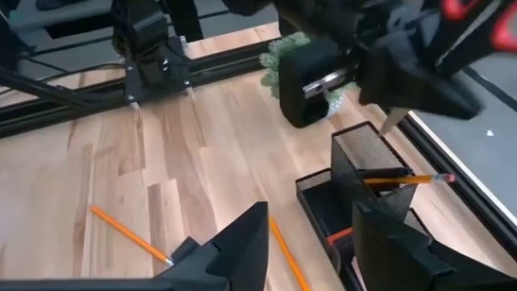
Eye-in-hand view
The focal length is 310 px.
Would the pencil at pixel (97, 212) survive a crop that discards everything to the left of the gripper?
no

If the pencil at pixel (97, 212) switched sides relative to the gripper, would it end up on the camera's right?
yes

